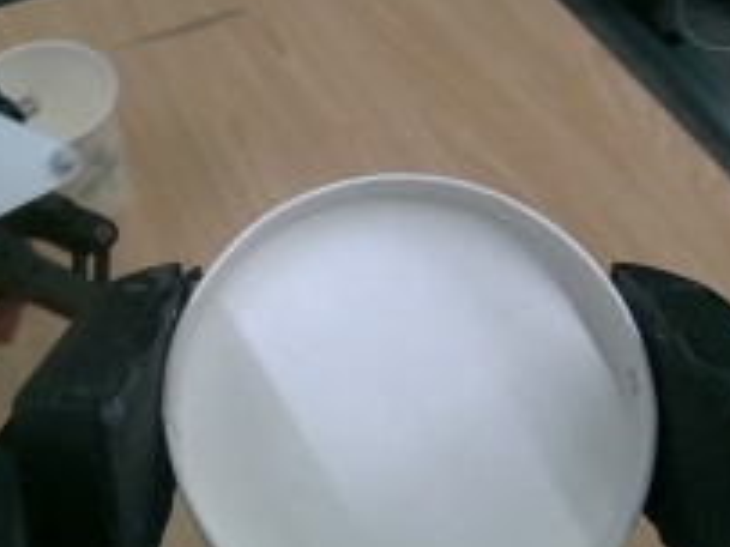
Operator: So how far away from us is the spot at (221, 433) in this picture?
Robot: 8.4 cm
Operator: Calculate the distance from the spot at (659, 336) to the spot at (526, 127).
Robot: 41.9 cm
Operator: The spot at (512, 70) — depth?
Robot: 51.3 cm
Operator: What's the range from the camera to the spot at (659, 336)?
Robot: 8.5 cm
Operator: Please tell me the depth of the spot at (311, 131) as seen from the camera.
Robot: 47.5 cm
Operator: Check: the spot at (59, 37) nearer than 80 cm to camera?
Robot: Yes
